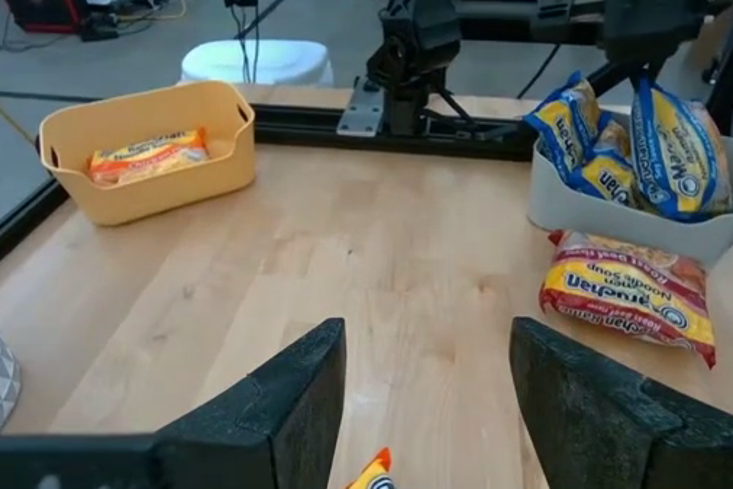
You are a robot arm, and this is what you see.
narrower than 6 centimeters, the blue-and-yellow packet near <680, 155>? (Y/N) Answer: N
how long the blue-and-yellow packet near <680, 155> is (centimetres)? Answer: 11.3 centimeters
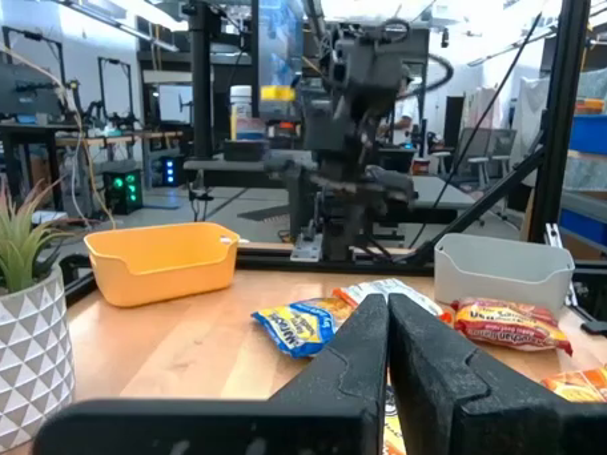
how long the packet near <513, 325> is (centimetres)? Answer: 12.6 centimeters
